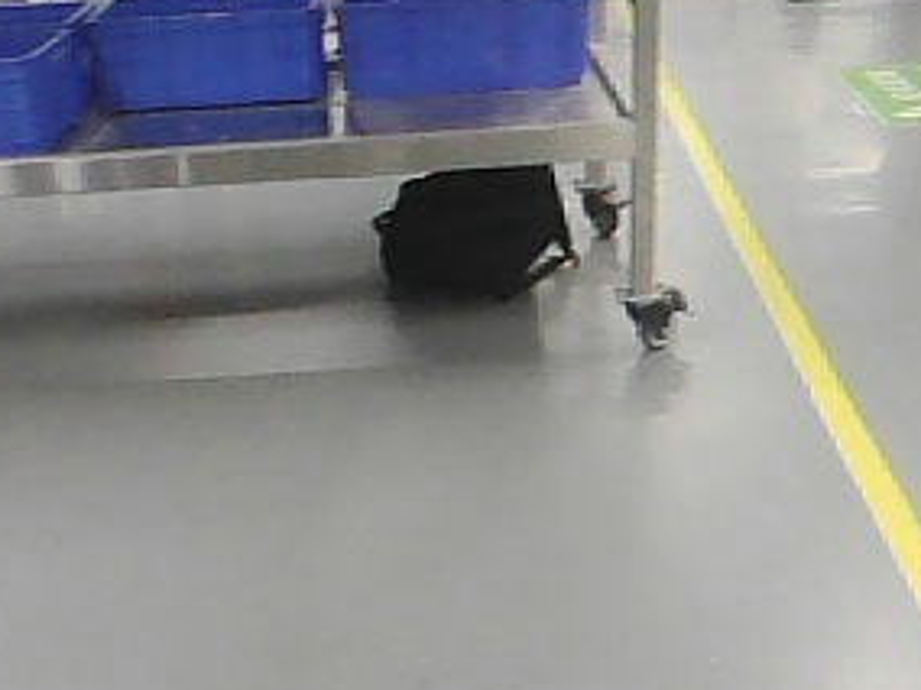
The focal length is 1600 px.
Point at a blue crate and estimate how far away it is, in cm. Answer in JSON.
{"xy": [501, 30], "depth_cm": 280.7}
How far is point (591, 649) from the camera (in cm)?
185.4
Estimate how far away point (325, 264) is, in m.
3.202
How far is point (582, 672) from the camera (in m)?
1.812
